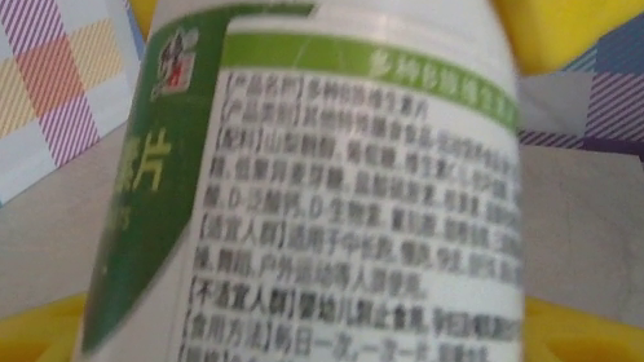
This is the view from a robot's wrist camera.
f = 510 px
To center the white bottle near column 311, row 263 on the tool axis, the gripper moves 0.1 cm right and 3.9 cm up.
